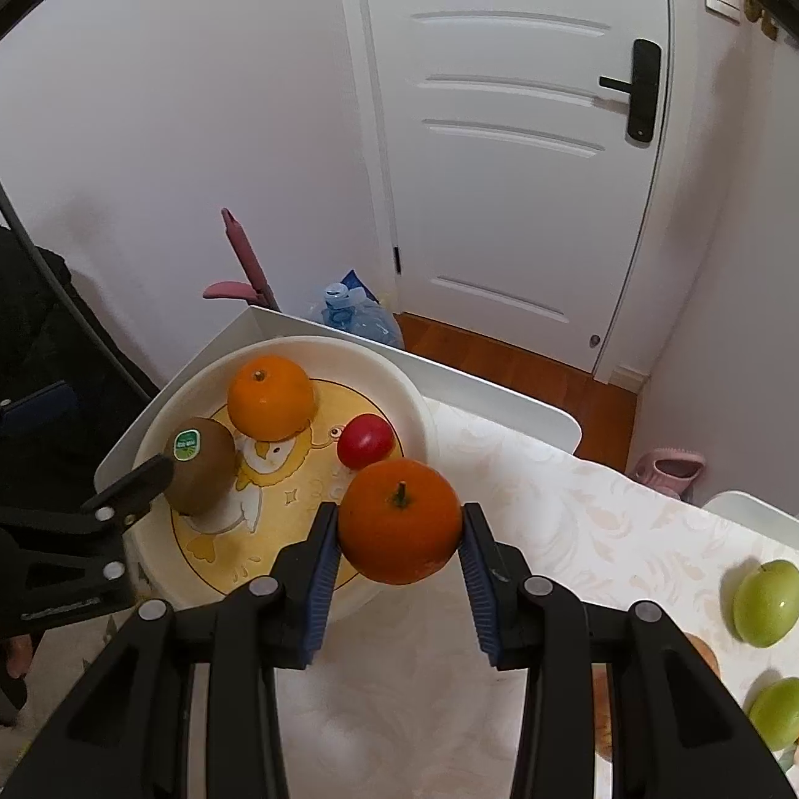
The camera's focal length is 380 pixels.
Input: Is the large orange near (401,522) or the small orange fruit near (271,395) the larger object in real life?
Output: the small orange fruit
Input: Moving the large orange near (401,522) so it sits at the kiwi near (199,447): farther from the camera, or closer to the camera?
Output: farther
Input: For the large orange near (401,522) to end up at the small orange fruit near (271,395), does it shift right or left?
Output: left
Input: Seen from the camera, does the small orange fruit near (271,395) have to move closer or farther to get over to the large orange near (401,522)?
Output: closer
Input: Going by the photo, to move the kiwi to where the large orange near (401,522) is, would you go right or left?
Output: right
Input: If the red fruit near (366,442) stays put, does the large orange near (401,522) need a nudge closer to the camera or farther from the camera to meet it?
Output: farther
Input: For moving the small orange fruit near (271,395) to the large orange near (401,522), state the direction in the image: up or down.
Output: down
Input: To bring the kiwi to the red fruit near (366,442), is the motion to the right or to the left in the image?
Output: right
